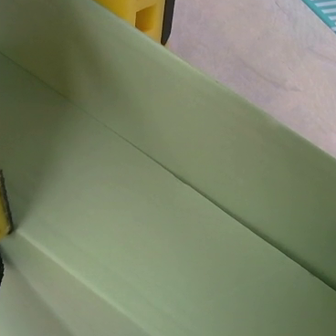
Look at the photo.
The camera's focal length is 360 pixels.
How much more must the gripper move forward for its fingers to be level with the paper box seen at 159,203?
Approx. 9 millimeters.
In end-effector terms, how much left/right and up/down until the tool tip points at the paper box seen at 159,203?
5 millimeters left, then 11 millimeters up.
